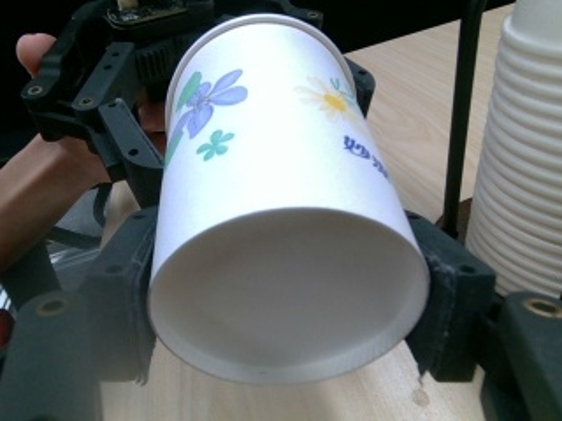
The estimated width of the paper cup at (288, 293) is 42 mm.
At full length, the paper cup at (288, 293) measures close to 86 mm.
